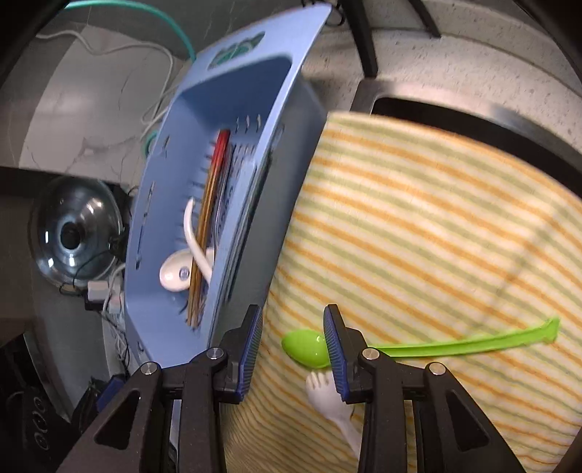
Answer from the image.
- Need depth of point (x=236, y=396) from the camera. Give it in millimetres. Return JSON.
- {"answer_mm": 63}
- Who's closer to the camera, point (x=300, y=189) or point (x=140, y=226)? Return JSON.
- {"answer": "point (x=300, y=189)"}
- between point (x=220, y=223) and point (x=301, y=79) which is further from camera
Return JSON.
- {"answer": "point (x=220, y=223)"}
